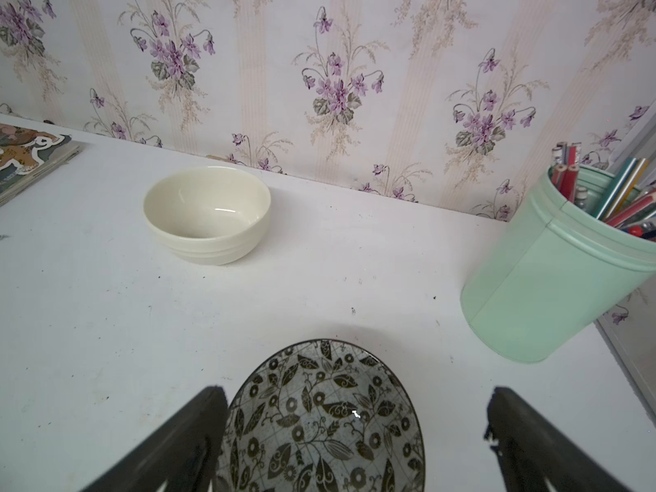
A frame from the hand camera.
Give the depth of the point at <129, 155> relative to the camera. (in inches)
17 inches
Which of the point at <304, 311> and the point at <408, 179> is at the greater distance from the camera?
The point at <408, 179>
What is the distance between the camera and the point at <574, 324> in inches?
9 inches
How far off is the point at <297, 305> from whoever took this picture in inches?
11 inches
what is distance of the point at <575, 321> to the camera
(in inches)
8 inches
